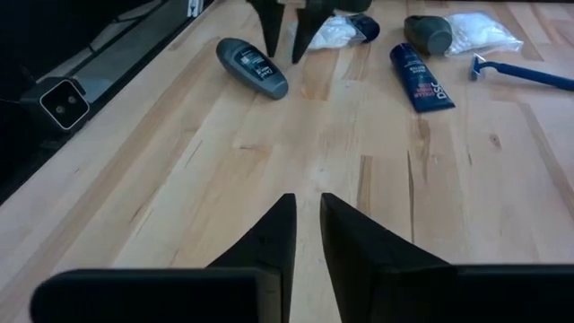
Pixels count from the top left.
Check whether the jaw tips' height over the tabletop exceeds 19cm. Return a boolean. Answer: false
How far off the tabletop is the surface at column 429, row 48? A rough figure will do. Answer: 2cm
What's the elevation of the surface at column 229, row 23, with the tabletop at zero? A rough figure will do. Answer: 0cm
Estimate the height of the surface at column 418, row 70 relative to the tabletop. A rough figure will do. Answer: 2cm
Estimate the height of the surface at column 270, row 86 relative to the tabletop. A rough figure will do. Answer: 2cm
